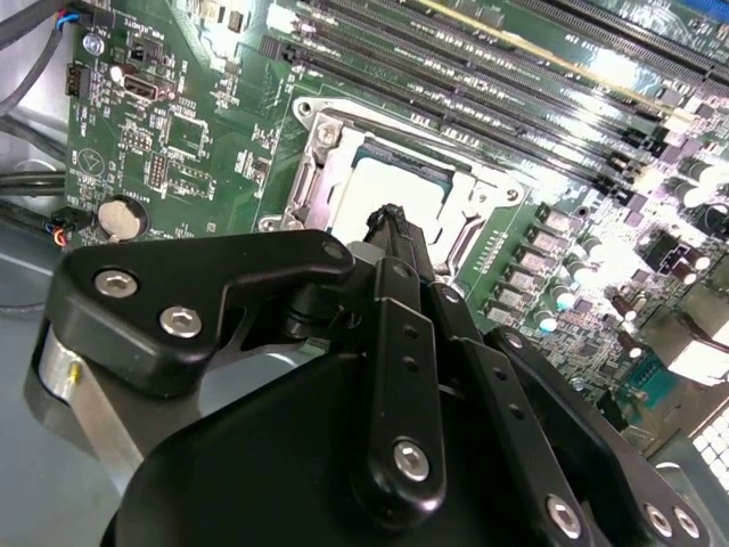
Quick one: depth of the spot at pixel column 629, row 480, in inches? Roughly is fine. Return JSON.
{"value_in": 3}
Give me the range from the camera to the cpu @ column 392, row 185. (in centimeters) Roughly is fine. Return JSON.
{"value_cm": 19}
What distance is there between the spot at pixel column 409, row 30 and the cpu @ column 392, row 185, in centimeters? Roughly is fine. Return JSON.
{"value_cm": 6}
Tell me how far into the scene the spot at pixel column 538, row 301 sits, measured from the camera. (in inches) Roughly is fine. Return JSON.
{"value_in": 9}
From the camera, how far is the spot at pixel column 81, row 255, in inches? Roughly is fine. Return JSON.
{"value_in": 3}
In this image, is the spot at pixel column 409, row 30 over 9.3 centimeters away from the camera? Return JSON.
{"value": true}
